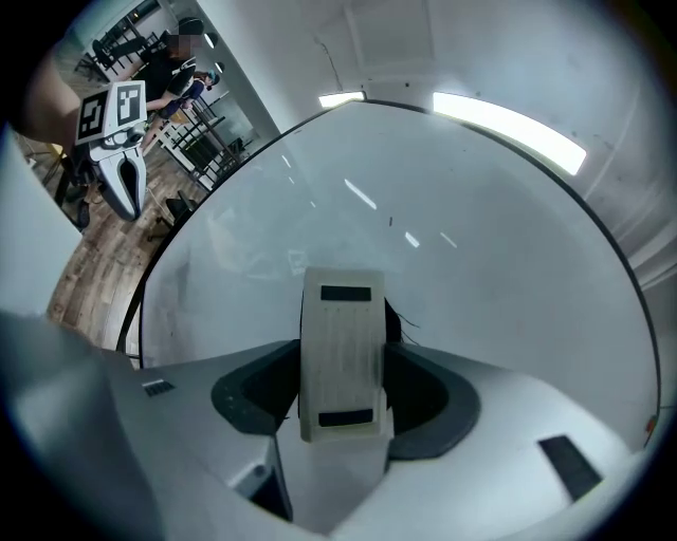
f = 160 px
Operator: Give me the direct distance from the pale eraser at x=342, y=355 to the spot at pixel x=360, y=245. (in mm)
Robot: 102 mm.
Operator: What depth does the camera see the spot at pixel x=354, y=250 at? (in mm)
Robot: 155 mm.
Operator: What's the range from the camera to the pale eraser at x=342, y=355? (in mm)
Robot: 87 mm.
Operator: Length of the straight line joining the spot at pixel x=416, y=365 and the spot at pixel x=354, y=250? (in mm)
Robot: 113 mm.
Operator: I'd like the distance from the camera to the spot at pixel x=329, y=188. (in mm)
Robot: 203 mm.
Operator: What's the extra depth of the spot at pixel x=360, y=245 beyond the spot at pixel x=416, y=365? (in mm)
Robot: 95 mm.
